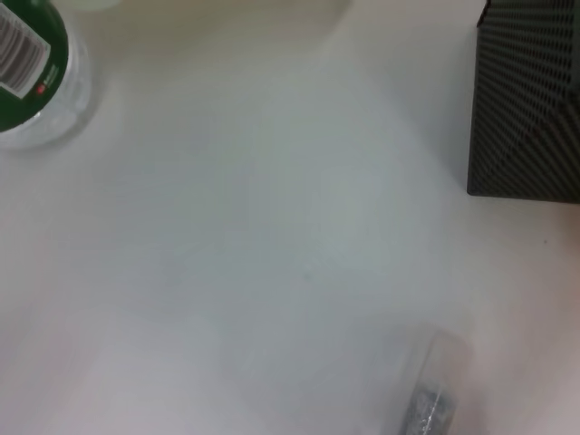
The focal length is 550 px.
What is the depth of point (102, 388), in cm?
20.4
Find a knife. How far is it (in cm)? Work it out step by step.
Location: (433, 391)
Opposite edges: (417, 381), (460, 396)
Apparent size = sqrt((460 - 417)^2 + (396 - 381)^2) = 46 px
Physical size ≈ 1.5 cm
Depth = focal length * physical size / apparent size = 550 * 1.5 / 46 = 17.9 cm
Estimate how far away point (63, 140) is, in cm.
21.9
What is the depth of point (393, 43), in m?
0.22
